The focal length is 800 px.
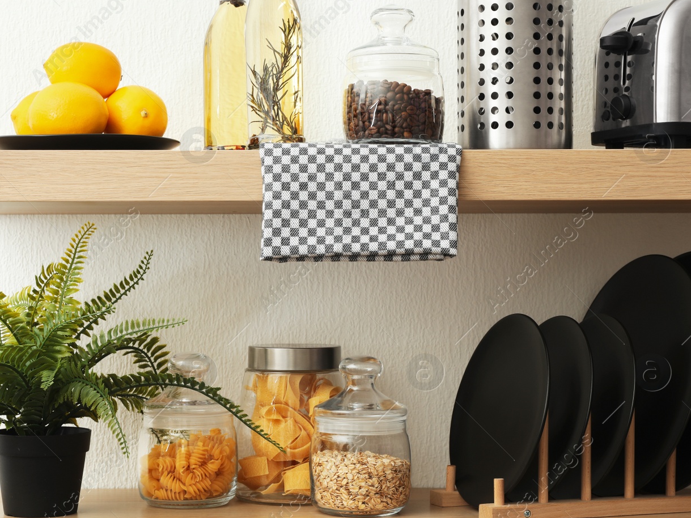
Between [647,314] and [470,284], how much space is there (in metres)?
0.23

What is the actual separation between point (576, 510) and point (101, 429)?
0.63 meters

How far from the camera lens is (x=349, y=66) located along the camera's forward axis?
100 cm

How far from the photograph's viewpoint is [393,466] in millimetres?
938

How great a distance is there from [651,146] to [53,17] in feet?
2.66

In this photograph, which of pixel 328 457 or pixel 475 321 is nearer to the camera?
pixel 328 457

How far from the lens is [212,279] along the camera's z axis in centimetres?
112

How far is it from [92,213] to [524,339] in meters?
0.61

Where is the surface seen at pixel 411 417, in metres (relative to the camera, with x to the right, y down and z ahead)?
(0.09, 0.22, 1.13)

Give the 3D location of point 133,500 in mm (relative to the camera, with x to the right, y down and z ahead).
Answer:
(-273, 312, 1019)

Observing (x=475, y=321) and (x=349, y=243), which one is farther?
(x=475, y=321)

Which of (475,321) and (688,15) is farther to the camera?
(475,321)

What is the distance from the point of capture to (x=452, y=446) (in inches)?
41.7

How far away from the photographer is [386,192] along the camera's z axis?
0.87 metres

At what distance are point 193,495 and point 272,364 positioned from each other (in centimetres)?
18

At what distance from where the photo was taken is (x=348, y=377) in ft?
3.18

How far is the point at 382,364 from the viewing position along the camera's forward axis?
112 centimetres

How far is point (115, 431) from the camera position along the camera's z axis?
841 millimetres

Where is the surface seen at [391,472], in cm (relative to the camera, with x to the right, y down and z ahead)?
(5, 25, 93)

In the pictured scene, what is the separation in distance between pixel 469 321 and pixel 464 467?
0.21 m

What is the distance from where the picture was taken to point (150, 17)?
111 cm
